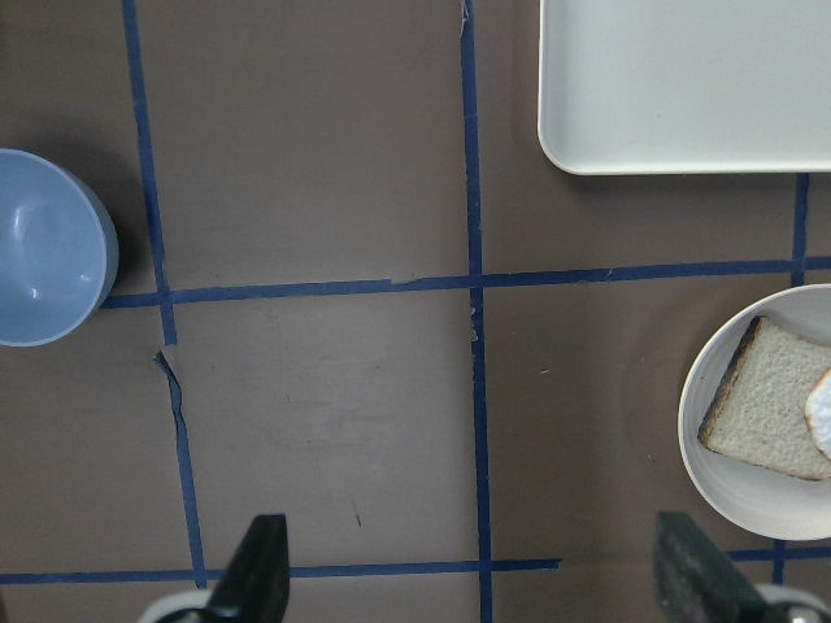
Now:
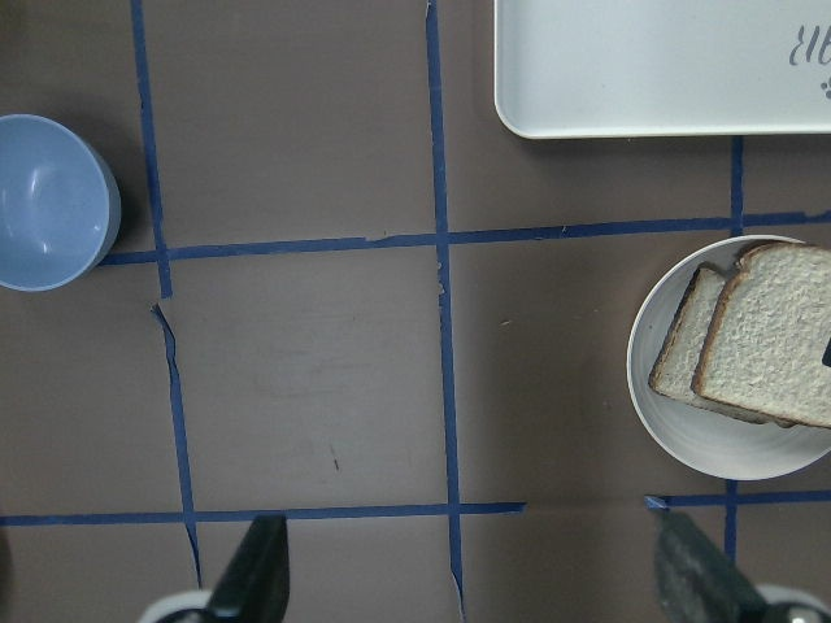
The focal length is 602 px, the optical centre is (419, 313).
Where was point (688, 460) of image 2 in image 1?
[737, 517]
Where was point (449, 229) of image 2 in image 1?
[484, 271]
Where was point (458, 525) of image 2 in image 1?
[490, 582]
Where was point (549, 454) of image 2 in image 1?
[588, 510]
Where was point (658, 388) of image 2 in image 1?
[710, 444]
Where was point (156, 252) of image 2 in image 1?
[158, 295]
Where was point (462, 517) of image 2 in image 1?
[494, 574]
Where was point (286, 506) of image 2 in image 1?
[304, 564]
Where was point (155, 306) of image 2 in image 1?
[158, 354]
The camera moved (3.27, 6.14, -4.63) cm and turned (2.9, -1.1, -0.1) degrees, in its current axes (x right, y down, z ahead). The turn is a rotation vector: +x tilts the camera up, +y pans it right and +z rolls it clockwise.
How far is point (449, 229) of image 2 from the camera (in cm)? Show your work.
Match in image 1: (484, 271)
Lens distortion: small
Corrected for the turn = (484, 271) rotated by (-2.9, 1.1, 0.1) degrees = (496, 302)
Parallax in y = 302 - 229 = 73 px
Pixels from centre = 302 - 313 = -11 px
Depth = (focal length * move down - pixels from centre * move ahead) / parallax = (602 * 6.14 - (-11) * (-4.63)) / 73 = (3696.28 - 50.93) / 73 = 3645.35 / 73 = 49.9 cm
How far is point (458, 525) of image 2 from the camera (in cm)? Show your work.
Match in image 1: (490, 582)
Lens distortion: small
Corrected for the turn = (490, 582) rotated by (-2.9, 1.1, 0.1) degrees = (503, 620)
Parallax in y = 620 - 525 = 95 px
Pixels from centre = 620 - 313 = 307 px
Depth = (focal length * move down - pixels from centre * move ahead) / parallax = (602 * 6.14 - 307 * (-4.63)) / 95 = (3696.28 - (-1421.41)) / 95 = 5117.69 / 95 = 53.9 cm
